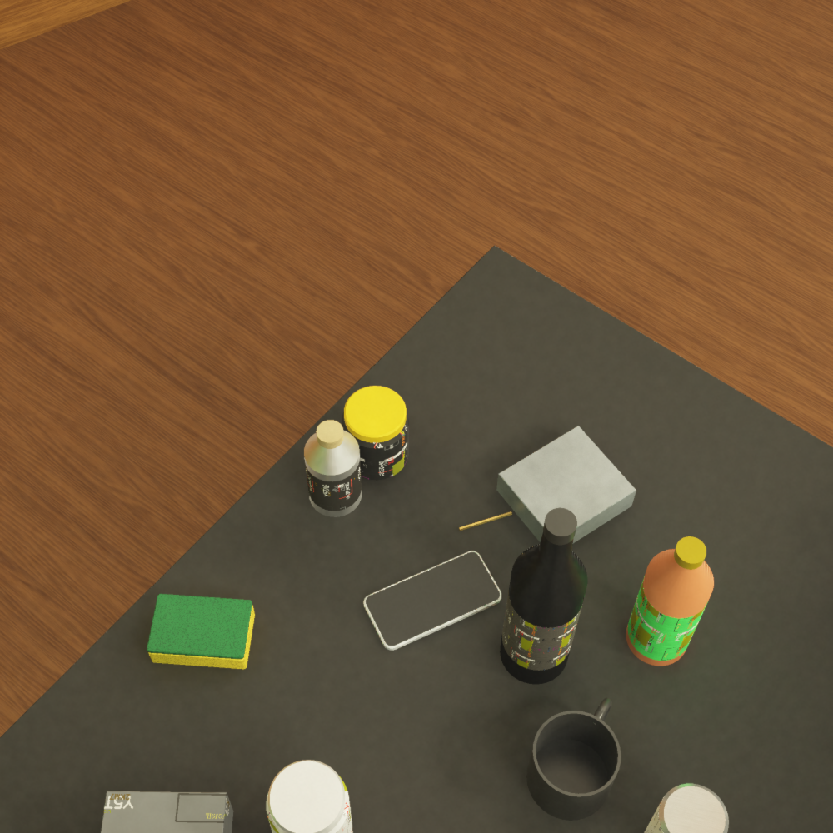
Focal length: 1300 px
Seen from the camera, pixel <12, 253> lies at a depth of 2.88 m.
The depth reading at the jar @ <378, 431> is 1.49 m.
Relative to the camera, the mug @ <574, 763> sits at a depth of 1.38 m.
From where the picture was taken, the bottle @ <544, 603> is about 1.27 m away.
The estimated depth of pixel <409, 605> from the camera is 1.47 m.
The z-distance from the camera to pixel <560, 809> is 1.32 m.
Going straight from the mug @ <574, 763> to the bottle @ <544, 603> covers 0.22 m.
